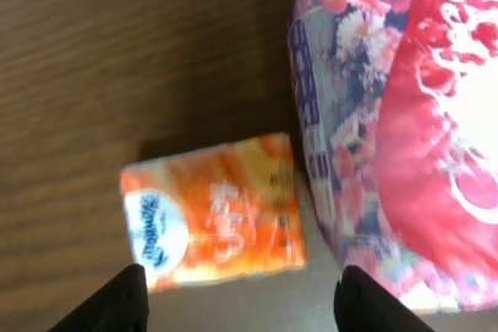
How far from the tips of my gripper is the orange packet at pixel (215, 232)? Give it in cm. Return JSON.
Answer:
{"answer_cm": 6.6}
